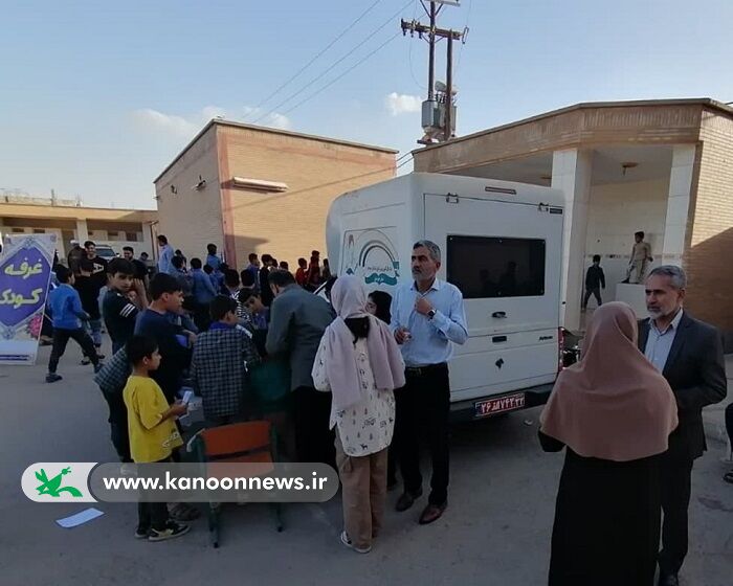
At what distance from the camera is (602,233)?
11.5 metres

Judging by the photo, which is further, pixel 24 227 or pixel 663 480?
pixel 24 227

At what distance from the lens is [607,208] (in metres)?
11.3

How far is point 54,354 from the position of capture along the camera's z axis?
6223 millimetres

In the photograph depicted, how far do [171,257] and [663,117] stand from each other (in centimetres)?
1079

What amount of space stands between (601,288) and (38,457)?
1186 centimetres

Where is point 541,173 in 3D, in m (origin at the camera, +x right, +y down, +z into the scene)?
(4.13, -2.82, 9.64)

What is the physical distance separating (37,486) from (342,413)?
289 centimetres

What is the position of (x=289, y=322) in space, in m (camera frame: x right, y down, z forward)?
(-0.58, 0.22, 3.08)

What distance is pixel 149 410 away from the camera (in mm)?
2572

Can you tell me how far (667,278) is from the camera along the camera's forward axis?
2182 mm

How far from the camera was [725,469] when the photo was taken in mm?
3547

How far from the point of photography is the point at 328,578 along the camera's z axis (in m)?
2.39

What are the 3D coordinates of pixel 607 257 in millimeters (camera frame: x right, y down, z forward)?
(6676, -970, 11328)

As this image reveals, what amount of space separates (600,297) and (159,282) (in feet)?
35.7

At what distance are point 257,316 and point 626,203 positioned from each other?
35.0ft

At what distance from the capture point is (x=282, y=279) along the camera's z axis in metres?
3.40

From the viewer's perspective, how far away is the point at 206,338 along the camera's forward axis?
9.66 feet

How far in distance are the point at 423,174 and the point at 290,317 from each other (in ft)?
4.95

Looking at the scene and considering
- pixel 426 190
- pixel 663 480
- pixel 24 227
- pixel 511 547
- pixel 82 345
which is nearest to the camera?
pixel 663 480

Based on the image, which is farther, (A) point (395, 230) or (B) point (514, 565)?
(A) point (395, 230)

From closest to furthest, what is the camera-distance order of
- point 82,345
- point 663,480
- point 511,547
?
point 663,480 < point 511,547 < point 82,345

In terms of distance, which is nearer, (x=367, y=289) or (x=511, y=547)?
(x=511, y=547)
